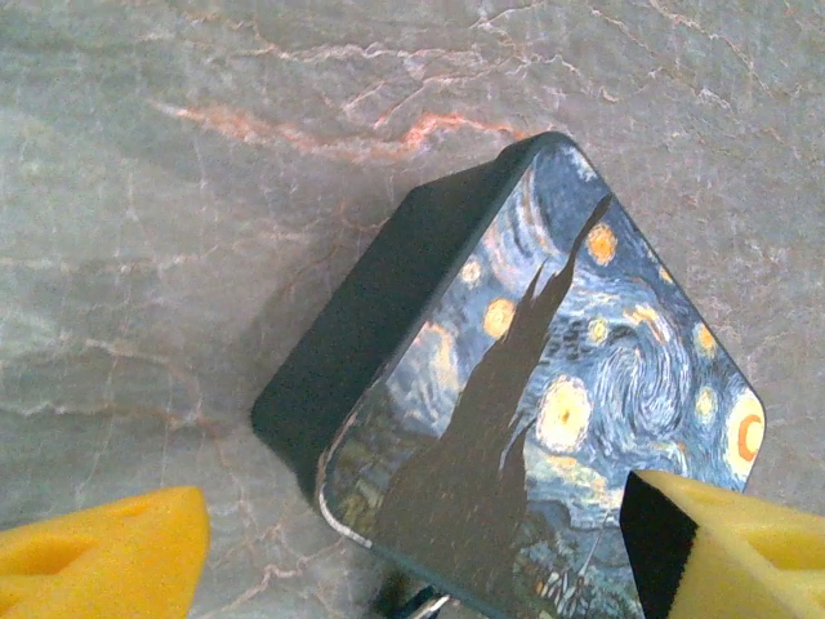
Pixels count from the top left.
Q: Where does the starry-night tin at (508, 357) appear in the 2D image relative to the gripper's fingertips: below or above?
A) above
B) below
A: A) above
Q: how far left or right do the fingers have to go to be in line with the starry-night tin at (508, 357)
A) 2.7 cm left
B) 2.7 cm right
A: B) 2.7 cm right
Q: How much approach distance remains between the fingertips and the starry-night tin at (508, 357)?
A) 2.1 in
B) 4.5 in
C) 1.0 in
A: A) 2.1 in
